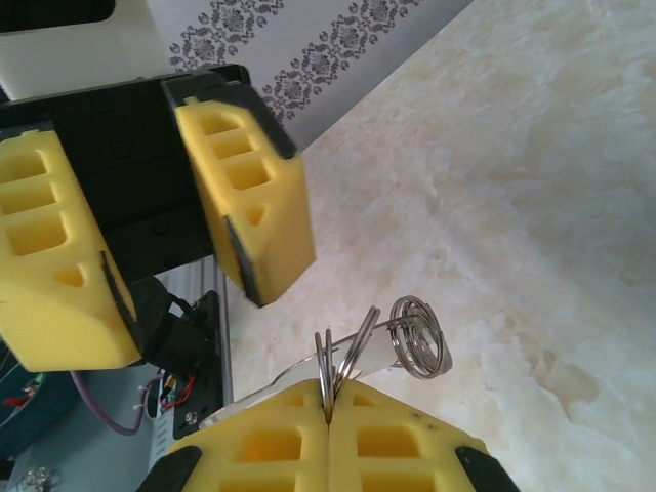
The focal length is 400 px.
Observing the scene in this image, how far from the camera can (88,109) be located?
12.0 cm

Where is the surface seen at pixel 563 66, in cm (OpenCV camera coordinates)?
(23.6, -18.5, 40.0)

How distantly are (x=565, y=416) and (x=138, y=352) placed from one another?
249mm

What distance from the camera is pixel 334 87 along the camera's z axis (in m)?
0.671

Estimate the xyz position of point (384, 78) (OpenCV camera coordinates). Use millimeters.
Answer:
(95, -290, 676)

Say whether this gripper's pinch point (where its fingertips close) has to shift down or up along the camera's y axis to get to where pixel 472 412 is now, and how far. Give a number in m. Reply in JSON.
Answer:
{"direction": "down", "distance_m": 0.074}

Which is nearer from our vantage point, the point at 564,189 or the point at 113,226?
the point at 113,226

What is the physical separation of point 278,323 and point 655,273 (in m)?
0.339

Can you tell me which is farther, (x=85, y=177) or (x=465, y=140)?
(x=465, y=140)

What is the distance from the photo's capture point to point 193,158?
0.360 feet

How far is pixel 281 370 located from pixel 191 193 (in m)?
0.297

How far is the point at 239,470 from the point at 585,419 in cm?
24.3

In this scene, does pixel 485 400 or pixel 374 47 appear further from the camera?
pixel 374 47

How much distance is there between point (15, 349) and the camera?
0.278 ft

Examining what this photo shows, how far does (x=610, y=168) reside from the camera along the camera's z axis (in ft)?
1.004

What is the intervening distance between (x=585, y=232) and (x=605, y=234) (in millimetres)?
13

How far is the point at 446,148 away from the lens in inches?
17.41

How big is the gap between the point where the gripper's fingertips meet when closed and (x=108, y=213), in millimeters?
98

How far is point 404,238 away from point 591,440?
0.751 feet

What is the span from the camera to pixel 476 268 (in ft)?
1.091

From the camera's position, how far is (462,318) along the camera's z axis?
315mm

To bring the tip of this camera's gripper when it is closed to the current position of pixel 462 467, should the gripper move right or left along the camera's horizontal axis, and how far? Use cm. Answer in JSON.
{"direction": "right", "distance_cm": 1.9}

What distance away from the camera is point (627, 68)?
349 millimetres

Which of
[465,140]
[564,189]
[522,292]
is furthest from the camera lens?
[465,140]

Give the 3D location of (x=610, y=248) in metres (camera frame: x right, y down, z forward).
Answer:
(0.193, -0.001, 0.274)

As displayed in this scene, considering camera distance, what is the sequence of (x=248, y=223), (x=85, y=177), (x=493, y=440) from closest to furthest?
(x=248, y=223) < (x=85, y=177) < (x=493, y=440)

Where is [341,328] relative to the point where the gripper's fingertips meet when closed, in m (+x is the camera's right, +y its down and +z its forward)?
(0.012, 0.040, 0.296)
